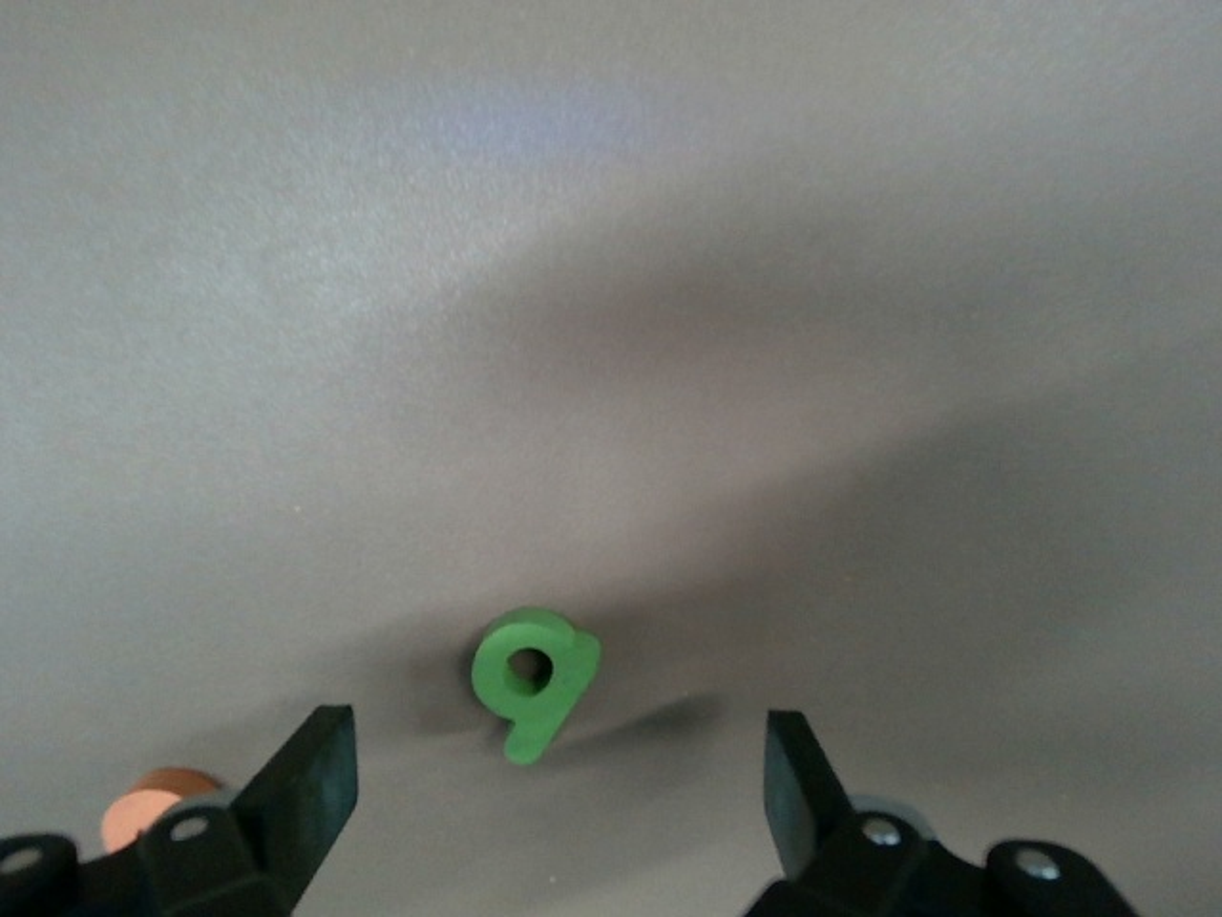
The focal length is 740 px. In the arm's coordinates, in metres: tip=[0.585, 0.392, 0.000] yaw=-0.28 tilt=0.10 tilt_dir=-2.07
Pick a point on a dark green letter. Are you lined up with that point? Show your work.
Dark green letter: pixel (531, 681)
Spot straight below the gripper: (568, 718)
Gap right in the picture: about -0.007 m
Gap up in the picture: about 0.011 m
Picture right, in the arm's axes = (cos(yaw), sin(yaw)) = (cos(-0.28), sin(-0.28)) = (0.961, -0.276)
Picture up, in the arm's axes = (-sin(yaw), cos(yaw)) = (0.276, 0.961)
Move = gap right * picture right + gap up * picture up = -0.007 * (0.961, -0.276) + 0.011 * (0.276, 0.961) = (-0.004, 0.013) m
New position = tip + move = (0.585, 0.392) + (-0.004, 0.013) = (0.581, 0.405) m
Length of the move = sqrt((-0.004)^2 + 0.013^2) = 0.014 m
Lined up (within 0.02 m)? 0.014 < 0.02, so yes
